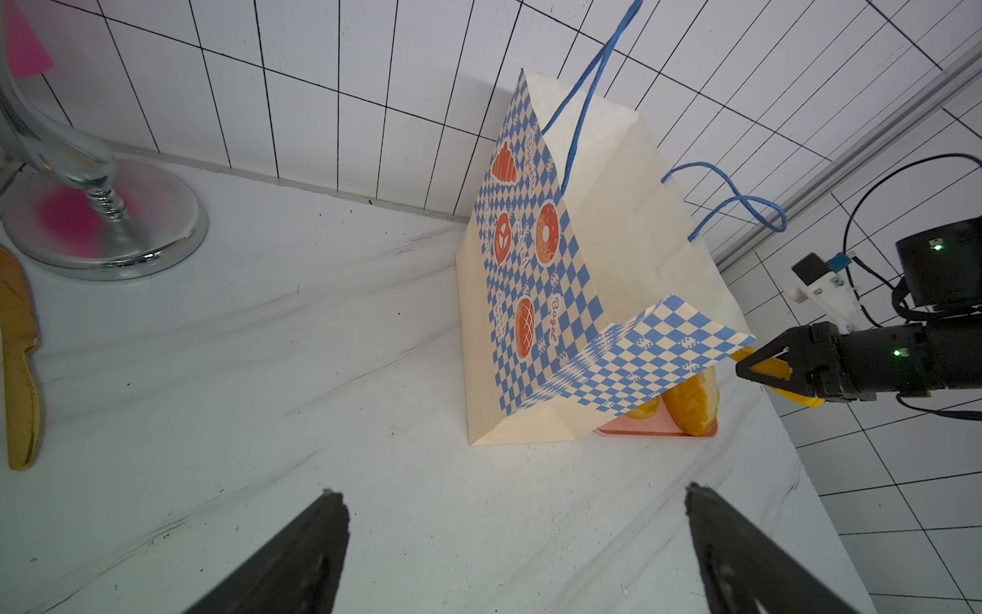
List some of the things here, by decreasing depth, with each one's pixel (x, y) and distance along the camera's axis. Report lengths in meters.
- pink tray: [662, 424], 0.544 m
- bread roll: [692, 404], 0.499 m
- blue checkered paper bag: [586, 298], 0.228 m

